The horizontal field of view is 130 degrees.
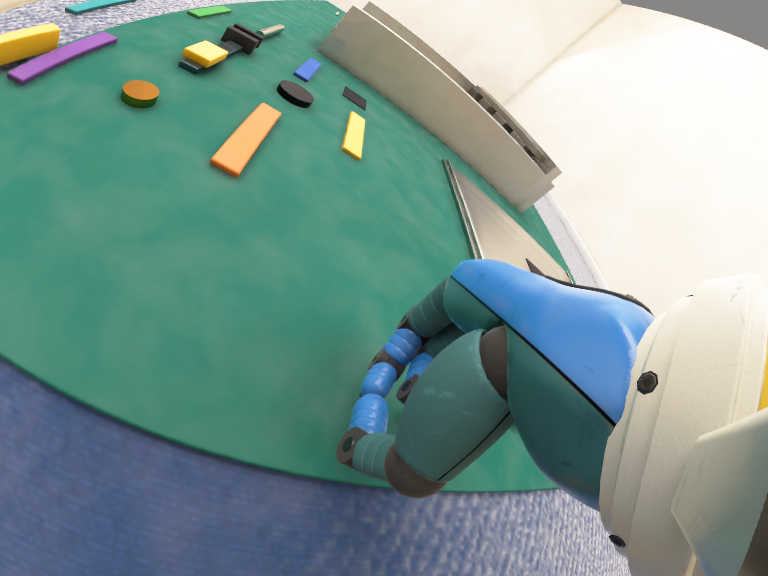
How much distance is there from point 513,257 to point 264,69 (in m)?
0.46

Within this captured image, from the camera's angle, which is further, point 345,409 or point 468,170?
point 468,170

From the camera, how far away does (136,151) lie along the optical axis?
167 mm

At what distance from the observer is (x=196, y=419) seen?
122 millimetres

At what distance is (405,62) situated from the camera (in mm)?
567

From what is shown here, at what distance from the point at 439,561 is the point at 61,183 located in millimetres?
305

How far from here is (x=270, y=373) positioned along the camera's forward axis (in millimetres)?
159

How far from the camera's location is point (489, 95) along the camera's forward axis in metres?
1.15

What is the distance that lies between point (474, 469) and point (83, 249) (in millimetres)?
273

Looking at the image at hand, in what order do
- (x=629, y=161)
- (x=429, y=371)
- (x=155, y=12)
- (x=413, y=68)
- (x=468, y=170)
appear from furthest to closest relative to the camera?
1. (x=629, y=161)
2. (x=468, y=170)
3. (x=413, y=68)
4. (x=155, y=12)
5. (x=429, y=371)

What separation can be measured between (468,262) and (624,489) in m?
0.10

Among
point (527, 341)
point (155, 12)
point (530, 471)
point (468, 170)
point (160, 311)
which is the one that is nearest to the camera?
point (527, 341)

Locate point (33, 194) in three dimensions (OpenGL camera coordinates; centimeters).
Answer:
(-18.4, 4.9, -10.5)

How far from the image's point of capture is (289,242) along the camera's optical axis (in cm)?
21.9

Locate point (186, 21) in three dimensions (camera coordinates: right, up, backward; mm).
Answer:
(-265, 358, -301)

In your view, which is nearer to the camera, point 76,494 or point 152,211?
point 76,494

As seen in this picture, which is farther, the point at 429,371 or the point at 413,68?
the point at 413,68

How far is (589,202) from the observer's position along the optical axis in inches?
63.40

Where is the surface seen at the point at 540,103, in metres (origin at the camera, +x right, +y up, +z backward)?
(1.279, 1.508, -2.291)

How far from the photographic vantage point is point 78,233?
11.9cm

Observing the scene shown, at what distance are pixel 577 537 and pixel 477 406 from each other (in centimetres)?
33.8

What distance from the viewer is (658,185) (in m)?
1.26

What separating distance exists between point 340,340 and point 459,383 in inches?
5.08
